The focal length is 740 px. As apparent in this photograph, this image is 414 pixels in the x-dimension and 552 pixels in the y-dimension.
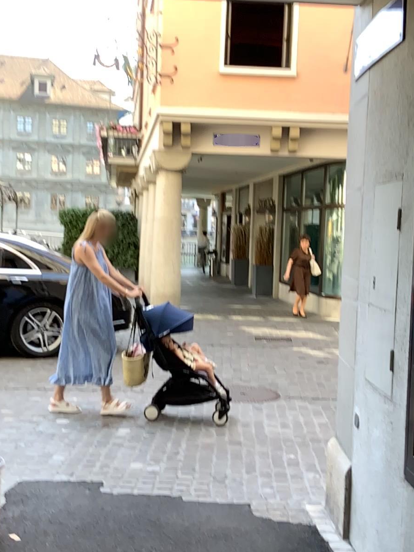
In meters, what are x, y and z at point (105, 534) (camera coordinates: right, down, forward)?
(-0.48, 1.22, 3.54)

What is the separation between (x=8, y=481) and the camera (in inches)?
171

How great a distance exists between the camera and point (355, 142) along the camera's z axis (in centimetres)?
353

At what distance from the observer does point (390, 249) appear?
309 centimetres

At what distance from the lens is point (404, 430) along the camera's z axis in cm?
284

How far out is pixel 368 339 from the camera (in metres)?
3.26

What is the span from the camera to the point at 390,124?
10.2 feet

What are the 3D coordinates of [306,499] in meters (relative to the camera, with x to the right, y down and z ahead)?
(0.57, 1.27, 4.20)

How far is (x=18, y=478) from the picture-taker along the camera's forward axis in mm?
4384

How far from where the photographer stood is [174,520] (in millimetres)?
3747

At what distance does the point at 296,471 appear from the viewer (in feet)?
15.4
